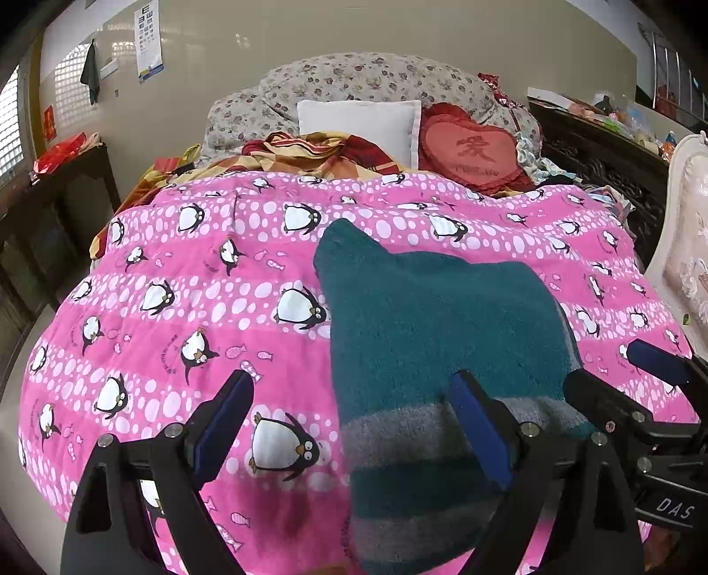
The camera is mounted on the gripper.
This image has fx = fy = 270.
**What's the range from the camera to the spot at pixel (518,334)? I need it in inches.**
around 6.4 inches

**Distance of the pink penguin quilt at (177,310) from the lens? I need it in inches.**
around 10.3 inches

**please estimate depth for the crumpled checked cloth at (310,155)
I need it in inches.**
around 26.4 inches

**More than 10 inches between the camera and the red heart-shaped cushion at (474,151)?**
yes

